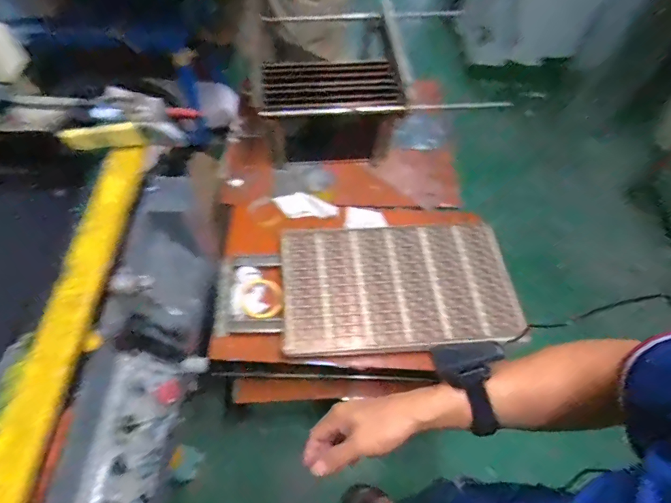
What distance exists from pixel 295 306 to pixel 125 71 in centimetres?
124.3

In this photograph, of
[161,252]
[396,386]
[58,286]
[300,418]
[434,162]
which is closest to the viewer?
[58,286]

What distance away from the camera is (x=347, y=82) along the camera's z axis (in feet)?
3.50

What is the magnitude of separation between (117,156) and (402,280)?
0.65m

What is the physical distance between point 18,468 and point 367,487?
1167 mm

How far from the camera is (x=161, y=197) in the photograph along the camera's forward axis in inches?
28.24

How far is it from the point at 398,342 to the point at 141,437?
0.53 m

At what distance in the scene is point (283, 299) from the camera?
0.93 meters

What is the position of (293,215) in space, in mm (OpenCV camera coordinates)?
(-113, -96, 1091)

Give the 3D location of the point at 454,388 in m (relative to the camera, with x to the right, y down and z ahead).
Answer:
(0.124, 0.144, 0.432)

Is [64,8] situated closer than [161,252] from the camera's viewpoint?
No

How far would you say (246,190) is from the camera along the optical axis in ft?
3.72

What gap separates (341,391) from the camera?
1.09m

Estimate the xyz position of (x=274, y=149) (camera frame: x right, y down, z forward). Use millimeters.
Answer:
(-171, -281, 1126)

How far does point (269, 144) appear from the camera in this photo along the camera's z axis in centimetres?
111.3

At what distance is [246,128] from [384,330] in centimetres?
69.7

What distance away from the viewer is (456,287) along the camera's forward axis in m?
0.97

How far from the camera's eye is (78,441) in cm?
54.4

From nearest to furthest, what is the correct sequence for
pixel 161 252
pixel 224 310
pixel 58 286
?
pixel 58 286
pixel 161 252
pixel 224 310

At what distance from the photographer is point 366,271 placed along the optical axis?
965 mm

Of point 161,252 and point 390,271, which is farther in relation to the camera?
point 390,271

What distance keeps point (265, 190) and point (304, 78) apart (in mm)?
304

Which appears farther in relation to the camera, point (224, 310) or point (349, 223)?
point (349, 223)
